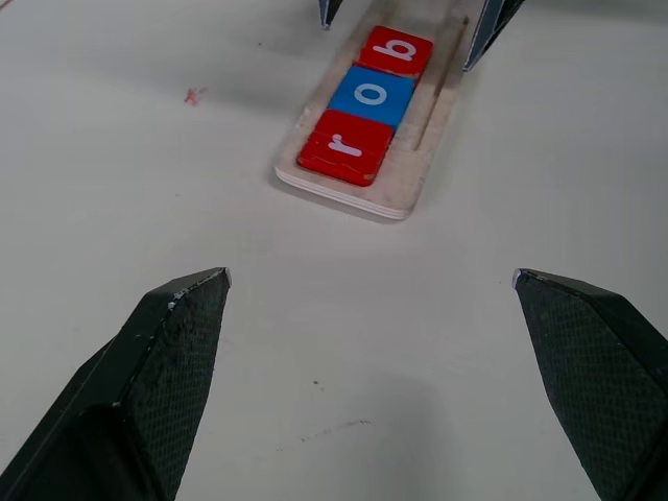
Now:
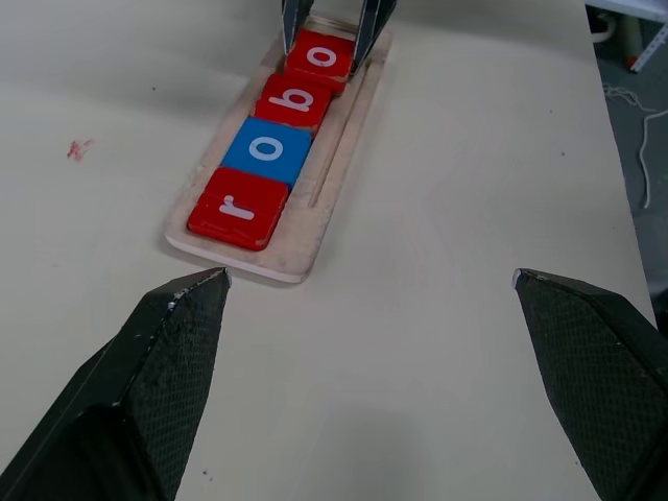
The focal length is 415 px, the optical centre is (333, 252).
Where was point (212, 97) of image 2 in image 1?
[315, 49]
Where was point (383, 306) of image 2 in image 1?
[486, 246]
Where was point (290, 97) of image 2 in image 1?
[393, 47]
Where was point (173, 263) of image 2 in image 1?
[281, 197]
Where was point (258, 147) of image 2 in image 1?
[363, 93]
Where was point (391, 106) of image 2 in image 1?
[491, 60]
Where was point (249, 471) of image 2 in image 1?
[359, 383]
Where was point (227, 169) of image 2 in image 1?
[334, 111]
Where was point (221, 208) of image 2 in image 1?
[330, 145]
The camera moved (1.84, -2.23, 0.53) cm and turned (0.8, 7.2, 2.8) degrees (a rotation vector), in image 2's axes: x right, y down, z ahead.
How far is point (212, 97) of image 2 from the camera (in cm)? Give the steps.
Match in image 1: (315, 49)
Lens distortion: small
Without the rotation = (315, 49) rotated by (-0.8, -7.2, -2.8) degrees = (253, 56)
Disparity in x = 253 - 212 = 41 px
Pixels from centre = 253 - 333 = -80 px
Depth = (focal length × move right - pixels from centre × move ahead) / disparity = (415 × 1.84 - (-80) × 0.53) / 41 = (763.6 - (-42.4)) / 41 = 806 / 41 = 19.7 cm
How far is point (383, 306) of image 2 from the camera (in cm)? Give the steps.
Match in image 1: (486, 246)
Lens distortion: small
Without the rotation = (486, 246) rotated by (-0.8, -7.2, -2.8) degrees = (429, 246)
Disparity in y = 246 - 306 = -60 px
Pixels from centre = 246 - 252 = -6 px
Depth = (focal length × move down - pixels from centre × move ahead) / disparity = (415 × (-2.23) - (-6) × 0.53) / (-60) = (-925.45 - (-3.18)) / (-60) = -922.27 / (-60) = 15.4 cm
